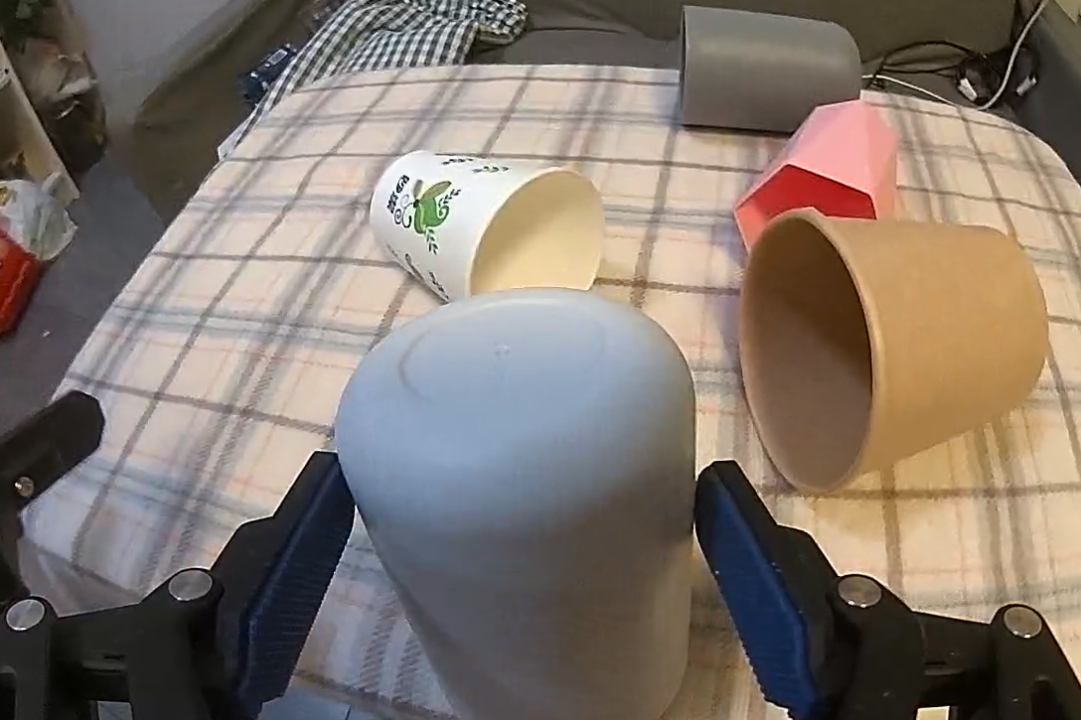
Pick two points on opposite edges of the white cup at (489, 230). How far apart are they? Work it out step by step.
Real size: about 9.7 cm
Edge pixels: (369, 218), (601, 243)
Apparent size = sqrt((601 - 369)^2 + (243 - 218)^2) = 233 px
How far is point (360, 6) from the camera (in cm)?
84.1
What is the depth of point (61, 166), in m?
1.35
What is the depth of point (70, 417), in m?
0.13
